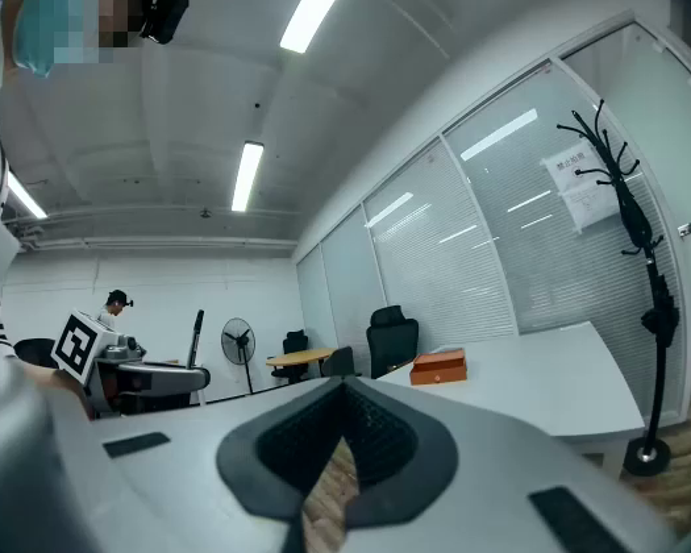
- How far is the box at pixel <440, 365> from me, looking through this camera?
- Maybe 33.4 in.
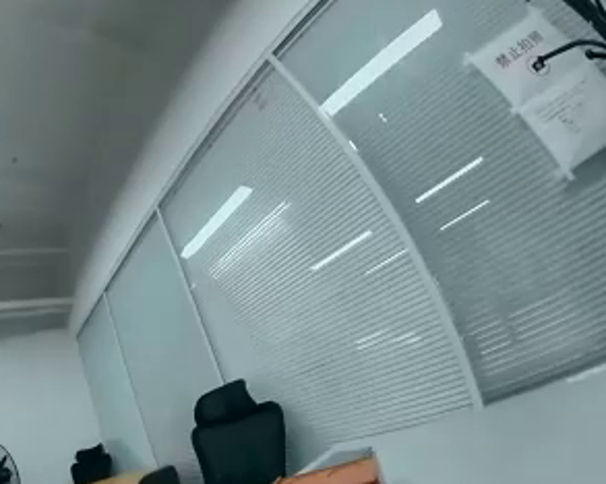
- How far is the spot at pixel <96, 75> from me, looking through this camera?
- Maybe 86.1 in.
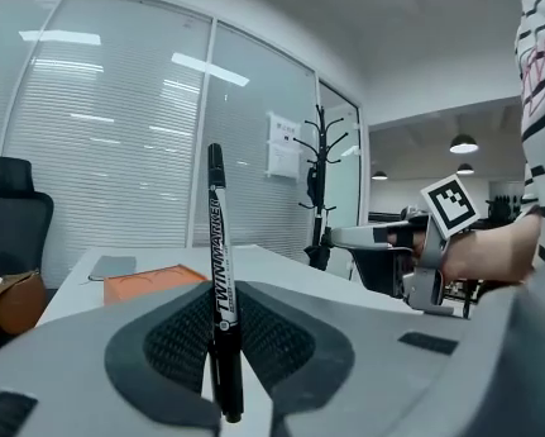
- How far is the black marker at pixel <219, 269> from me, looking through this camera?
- Maybe 4.0 in.
